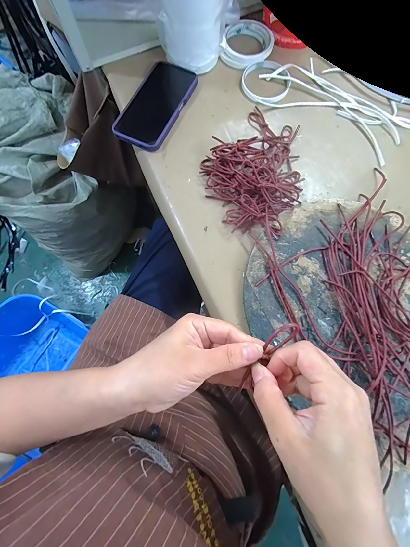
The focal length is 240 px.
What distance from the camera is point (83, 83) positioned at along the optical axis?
515 millimetres

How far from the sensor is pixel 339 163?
370 mm

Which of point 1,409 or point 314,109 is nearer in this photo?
point 1,409

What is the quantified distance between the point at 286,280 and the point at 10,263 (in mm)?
1177

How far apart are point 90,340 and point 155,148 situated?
334 millimetres

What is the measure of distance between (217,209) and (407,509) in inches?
17.06

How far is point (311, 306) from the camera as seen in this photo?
30.6 centimetres

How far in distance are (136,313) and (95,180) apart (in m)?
0.496

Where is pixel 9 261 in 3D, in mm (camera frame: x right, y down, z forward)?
(-834, -50, 1022)

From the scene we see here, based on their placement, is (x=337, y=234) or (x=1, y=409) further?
(x=337, y=234)

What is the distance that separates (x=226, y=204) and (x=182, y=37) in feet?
0.818

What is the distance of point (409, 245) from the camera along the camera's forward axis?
1.058ft

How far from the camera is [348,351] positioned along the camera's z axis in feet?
0.940

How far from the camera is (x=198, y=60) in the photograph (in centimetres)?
38.5

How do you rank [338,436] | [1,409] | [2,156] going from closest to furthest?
1. [338,436]
2. [1,409]
3. [2,156]

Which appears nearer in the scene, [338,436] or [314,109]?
[338,436]

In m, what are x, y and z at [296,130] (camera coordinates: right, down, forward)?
(0.146, -0.226, 0.379)

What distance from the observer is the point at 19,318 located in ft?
2.810

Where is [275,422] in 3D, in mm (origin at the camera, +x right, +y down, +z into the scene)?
(49, 102, 160)

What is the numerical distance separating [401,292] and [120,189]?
0.717 meters

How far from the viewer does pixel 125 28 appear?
1.598ft

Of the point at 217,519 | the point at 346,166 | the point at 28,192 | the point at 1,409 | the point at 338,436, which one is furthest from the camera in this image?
the point at 28,192

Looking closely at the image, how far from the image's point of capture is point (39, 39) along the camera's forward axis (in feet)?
2.915
